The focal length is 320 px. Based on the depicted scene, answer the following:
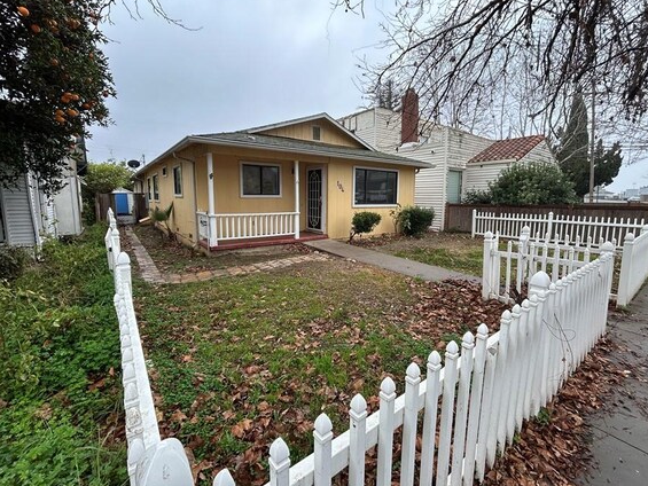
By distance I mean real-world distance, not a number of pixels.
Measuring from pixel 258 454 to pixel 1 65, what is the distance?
501 cm

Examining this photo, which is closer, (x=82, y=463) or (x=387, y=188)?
(x=82, y=463)

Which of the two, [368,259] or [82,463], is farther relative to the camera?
[368,259]

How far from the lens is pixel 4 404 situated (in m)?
2.42

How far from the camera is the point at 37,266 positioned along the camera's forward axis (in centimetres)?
643

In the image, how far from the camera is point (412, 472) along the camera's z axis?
1457 mm

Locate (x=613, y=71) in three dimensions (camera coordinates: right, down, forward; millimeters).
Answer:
(3093, -1838, 3320)

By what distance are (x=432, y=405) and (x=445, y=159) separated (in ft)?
49.0

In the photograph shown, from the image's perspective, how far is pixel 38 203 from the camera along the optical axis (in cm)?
794

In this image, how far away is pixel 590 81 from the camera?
328 cm

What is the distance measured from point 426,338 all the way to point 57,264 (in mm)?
6777

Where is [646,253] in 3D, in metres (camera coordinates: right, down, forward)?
(5.59, 0.18, 5.50)

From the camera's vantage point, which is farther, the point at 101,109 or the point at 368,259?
the point at 368,259

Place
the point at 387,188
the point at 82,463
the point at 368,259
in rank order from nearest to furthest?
the point at 82,463 → the point at 368,259 → the point at 387,188

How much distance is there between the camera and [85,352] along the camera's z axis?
3.11 metres

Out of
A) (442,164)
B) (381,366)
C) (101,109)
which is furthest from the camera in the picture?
(442,164)

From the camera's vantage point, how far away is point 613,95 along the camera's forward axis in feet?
12.5

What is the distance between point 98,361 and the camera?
9.86 feet

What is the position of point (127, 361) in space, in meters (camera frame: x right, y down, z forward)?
(-1.02, 0.62, 1.71)

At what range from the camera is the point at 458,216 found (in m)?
14.2

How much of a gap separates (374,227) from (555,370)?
9211 millimetres

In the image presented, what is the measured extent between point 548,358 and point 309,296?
10.7 feet

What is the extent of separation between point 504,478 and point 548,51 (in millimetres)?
3789
